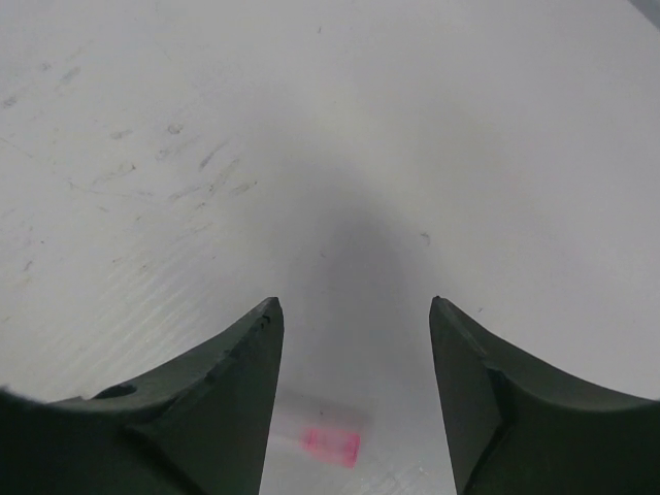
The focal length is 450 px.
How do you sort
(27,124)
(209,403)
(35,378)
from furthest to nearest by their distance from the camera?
1. (27,124)
2. (35,378)
3. (209,403)

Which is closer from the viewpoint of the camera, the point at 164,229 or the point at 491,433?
the point at 491,433

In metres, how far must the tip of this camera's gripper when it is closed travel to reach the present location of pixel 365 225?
0.053

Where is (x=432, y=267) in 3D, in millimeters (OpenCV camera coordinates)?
(45, 9, 190)

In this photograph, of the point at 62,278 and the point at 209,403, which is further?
the point at 62,278

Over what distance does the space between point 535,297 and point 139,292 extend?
0.547ft

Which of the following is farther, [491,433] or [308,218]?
[308,218]

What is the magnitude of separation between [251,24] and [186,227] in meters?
0.101

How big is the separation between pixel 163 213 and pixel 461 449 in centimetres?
14.7

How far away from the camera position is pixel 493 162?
0.202 m

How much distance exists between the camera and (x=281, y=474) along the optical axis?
0.561 feet

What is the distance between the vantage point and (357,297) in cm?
18.6

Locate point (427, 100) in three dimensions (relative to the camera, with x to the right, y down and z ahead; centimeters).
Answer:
(4.6, -6.9, 20.7)

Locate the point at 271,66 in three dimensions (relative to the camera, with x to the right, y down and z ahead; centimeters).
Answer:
(-2.6, -8.3, 20.7)

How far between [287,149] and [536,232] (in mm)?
118

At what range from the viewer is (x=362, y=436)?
0.175 meters

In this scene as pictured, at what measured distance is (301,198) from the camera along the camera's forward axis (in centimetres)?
19.4

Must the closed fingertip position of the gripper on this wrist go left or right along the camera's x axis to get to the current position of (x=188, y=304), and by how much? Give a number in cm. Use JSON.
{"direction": "left", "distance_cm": 6.6}

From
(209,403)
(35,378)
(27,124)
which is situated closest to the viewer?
(209,403)

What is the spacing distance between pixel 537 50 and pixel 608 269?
4.47 inches

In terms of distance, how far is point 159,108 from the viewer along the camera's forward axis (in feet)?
0.655

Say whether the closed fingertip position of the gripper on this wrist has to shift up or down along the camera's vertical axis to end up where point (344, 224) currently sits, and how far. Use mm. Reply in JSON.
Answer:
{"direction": "up", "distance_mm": 29}

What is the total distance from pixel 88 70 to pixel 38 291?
97mm

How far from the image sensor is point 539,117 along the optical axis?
0.208 meters

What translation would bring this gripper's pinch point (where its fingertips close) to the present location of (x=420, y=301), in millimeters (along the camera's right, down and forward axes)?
(29, 4, 38)

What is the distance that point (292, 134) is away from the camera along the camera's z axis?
0.200 meters

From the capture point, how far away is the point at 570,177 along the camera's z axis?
202 millimetres
